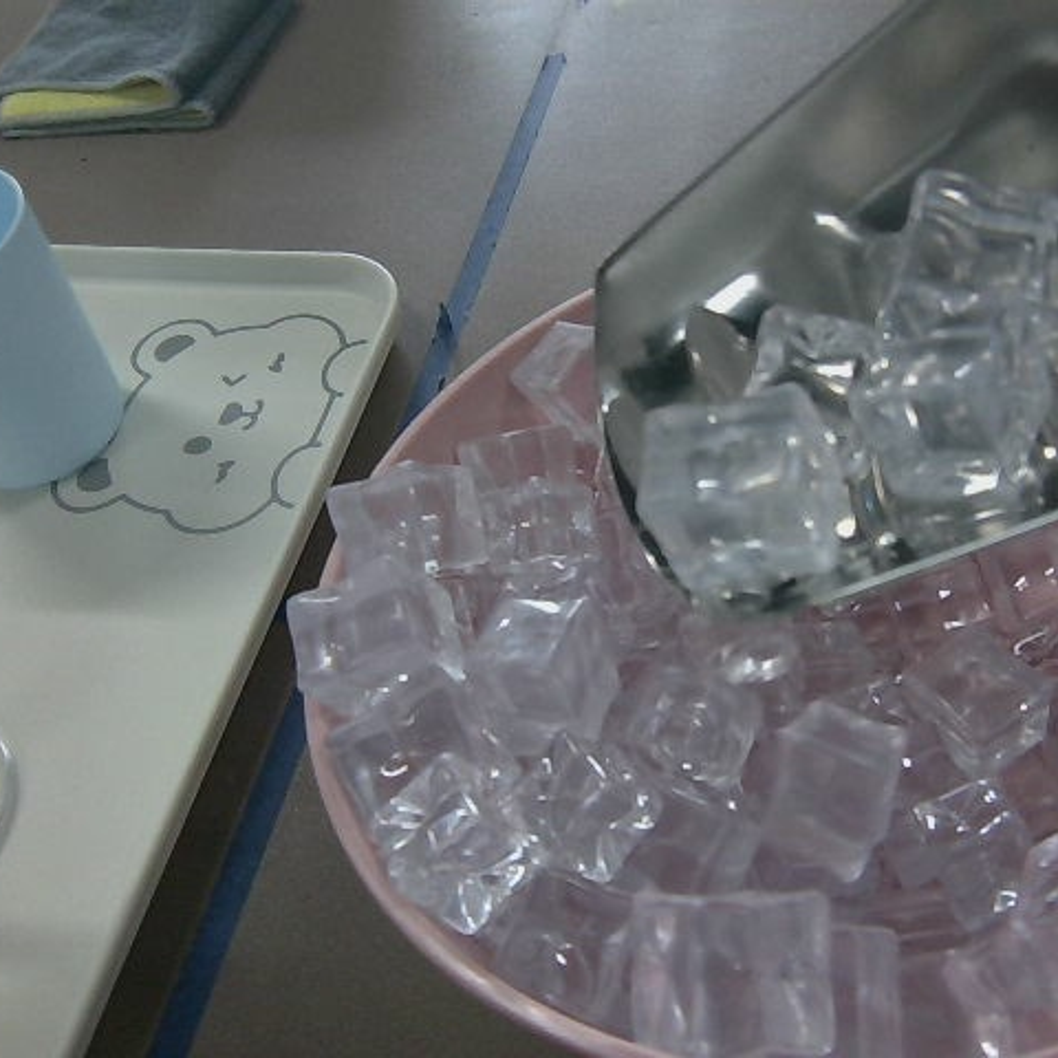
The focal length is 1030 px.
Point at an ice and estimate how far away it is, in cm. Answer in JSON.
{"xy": [728, 968], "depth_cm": 15.7}
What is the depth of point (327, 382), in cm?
37.3
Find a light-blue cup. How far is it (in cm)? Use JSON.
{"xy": [42, 386], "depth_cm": 32.7}
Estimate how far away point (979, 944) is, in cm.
18.6
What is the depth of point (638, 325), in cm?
19.6
